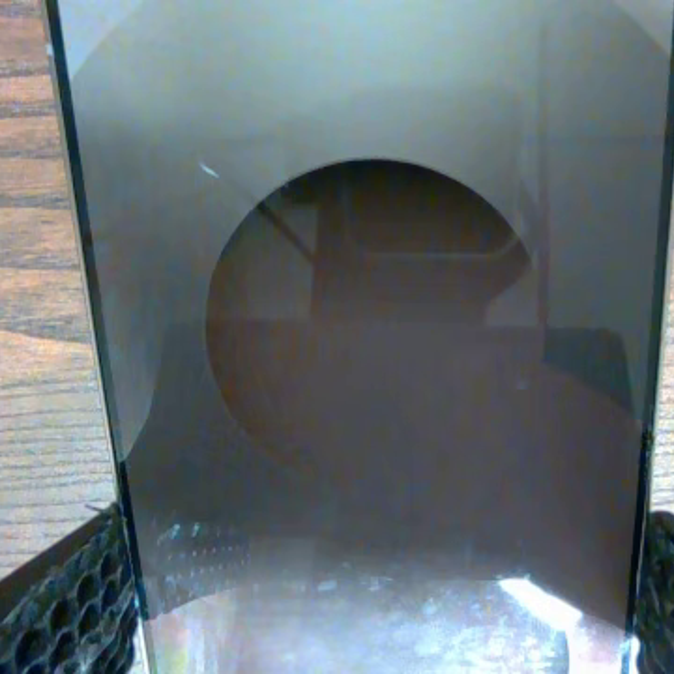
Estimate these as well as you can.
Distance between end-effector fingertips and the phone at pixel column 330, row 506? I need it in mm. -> about 10 mm
